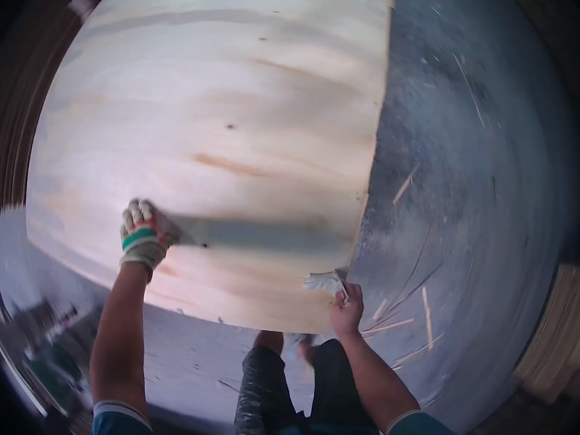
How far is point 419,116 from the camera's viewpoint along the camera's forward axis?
116.1cm

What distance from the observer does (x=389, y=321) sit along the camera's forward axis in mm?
1256

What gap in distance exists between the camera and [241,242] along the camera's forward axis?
20.67 inches

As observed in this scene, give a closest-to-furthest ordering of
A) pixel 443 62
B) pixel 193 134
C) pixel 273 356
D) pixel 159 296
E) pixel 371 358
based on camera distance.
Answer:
pixel 371 358, pixel 193 134, pixel 159 296, pixel 273 356, pixel 443 62

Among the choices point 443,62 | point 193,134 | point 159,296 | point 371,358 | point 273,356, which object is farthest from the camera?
point 443,62

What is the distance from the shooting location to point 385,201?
1.159 metres

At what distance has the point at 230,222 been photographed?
1.692ft

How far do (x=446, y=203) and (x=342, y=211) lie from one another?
1.148m

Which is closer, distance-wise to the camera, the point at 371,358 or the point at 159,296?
the point at 371,358

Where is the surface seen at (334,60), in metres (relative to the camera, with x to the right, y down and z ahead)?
(0.119, -0.439, 0.499)

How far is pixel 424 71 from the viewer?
1.152 metres

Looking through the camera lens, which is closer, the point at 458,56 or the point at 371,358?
the point at 371,358

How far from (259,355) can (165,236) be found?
0.466 m

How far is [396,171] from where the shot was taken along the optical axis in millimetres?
1154

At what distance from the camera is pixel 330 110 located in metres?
0.521

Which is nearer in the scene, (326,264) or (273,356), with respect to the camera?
(326,264)

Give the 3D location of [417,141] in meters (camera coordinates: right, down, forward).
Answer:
(0.784, -0.469, 1.161)

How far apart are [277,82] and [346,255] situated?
492 mm

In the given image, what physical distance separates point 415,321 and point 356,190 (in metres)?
1.327

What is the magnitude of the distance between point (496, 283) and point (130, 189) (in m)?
2.698

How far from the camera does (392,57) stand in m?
1.108

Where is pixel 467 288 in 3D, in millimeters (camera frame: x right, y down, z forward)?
(1462, 613, 1344)

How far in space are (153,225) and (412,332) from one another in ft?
5.619
